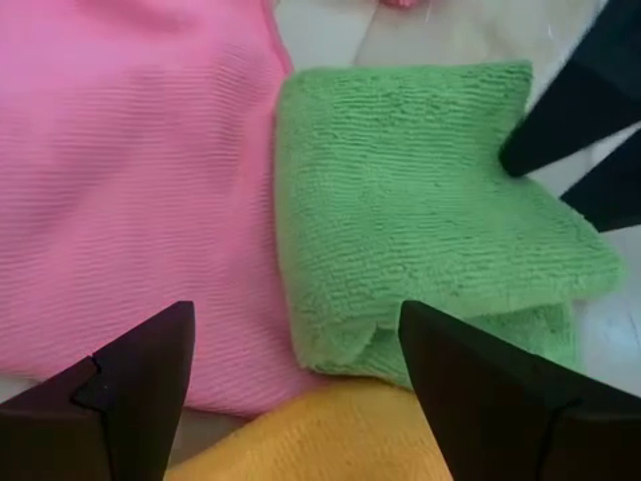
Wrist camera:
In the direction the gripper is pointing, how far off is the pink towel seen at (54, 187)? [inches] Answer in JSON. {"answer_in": 1.5}
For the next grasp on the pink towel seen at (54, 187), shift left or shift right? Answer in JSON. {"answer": "left"}
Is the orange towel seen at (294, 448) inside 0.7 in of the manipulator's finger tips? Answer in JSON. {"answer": false}
